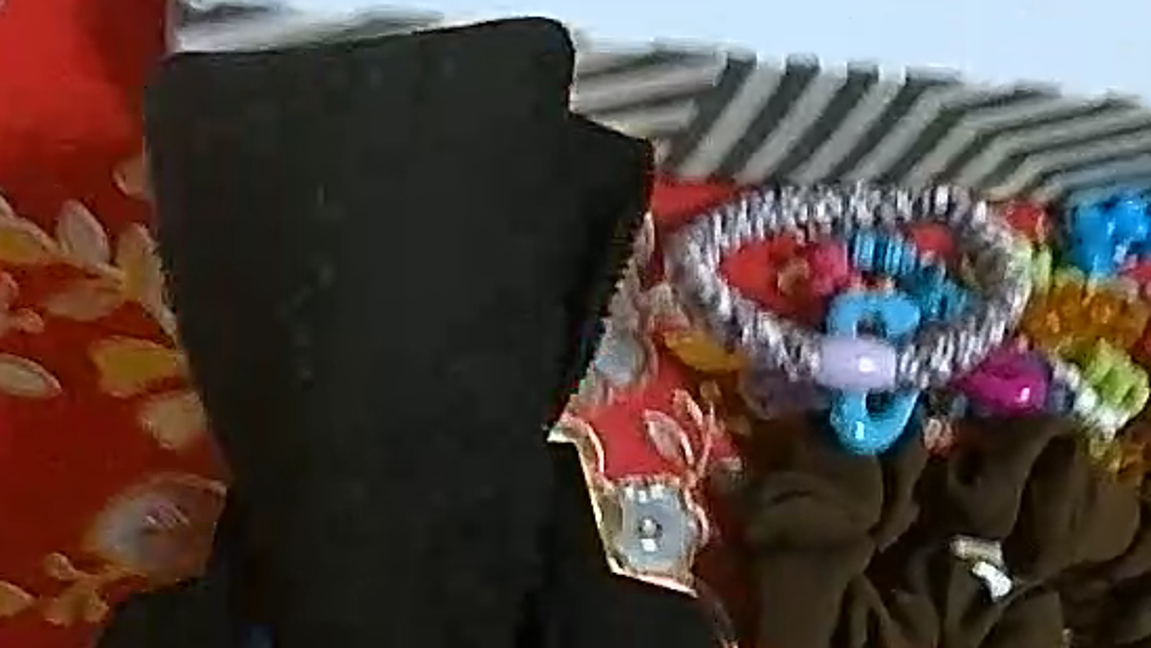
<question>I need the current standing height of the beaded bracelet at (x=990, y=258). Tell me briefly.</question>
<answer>Its top is 30 mm up.</answer>
